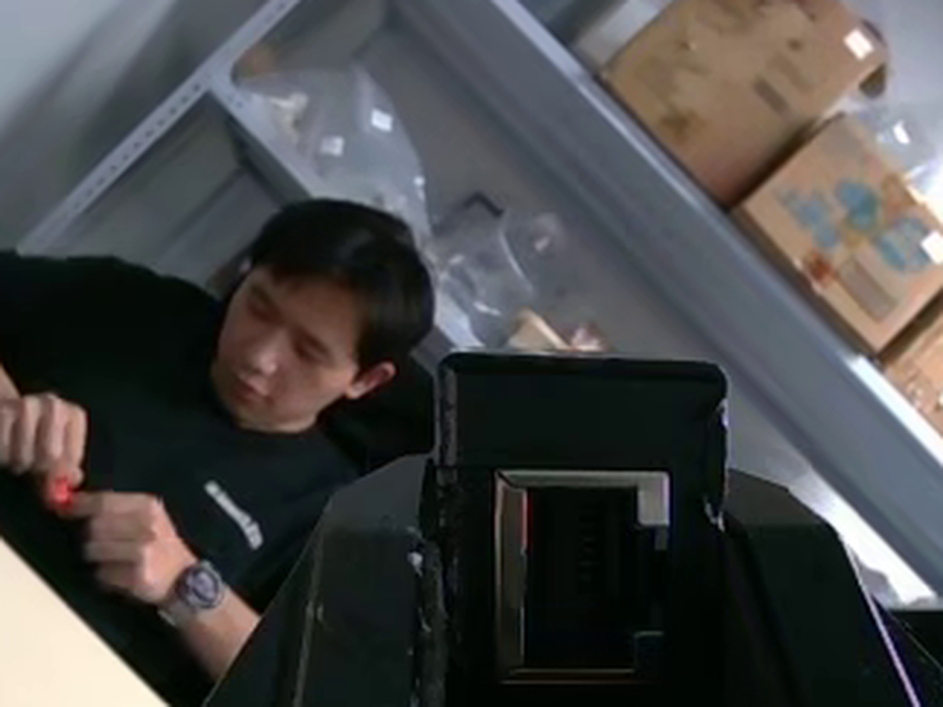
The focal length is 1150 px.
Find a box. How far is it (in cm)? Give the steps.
Pixel: (836, 210)
Edge pixels: (785, 160), (929, 304)
Apparent span = sqrt((929 - 785)**2 + (304 - 160)**2) = 204 px
Physical span ~ 27.0 cm
Distance = focal length * physical span / apparent span = 1150 * 27.0 / 204 = 152.2 cm
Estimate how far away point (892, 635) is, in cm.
7.3
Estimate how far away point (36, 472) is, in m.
0.881
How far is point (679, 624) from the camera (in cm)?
8.4
